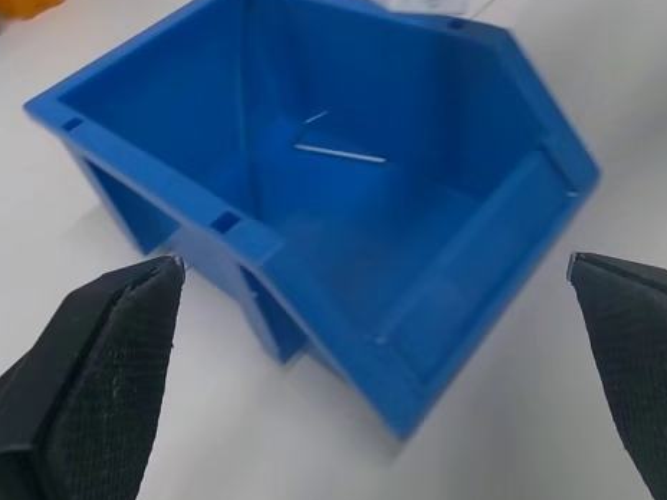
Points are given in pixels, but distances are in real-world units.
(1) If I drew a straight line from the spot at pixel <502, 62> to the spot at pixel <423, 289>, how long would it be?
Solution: 90 millimeters.
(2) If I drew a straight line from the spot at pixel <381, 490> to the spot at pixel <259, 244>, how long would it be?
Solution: 93 millimeters.
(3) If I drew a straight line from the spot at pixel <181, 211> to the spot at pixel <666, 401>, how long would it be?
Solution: 134 millimeters.
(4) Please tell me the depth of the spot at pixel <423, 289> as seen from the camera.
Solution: 173 millimeters.
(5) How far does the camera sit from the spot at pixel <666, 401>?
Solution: 76 millimeters.
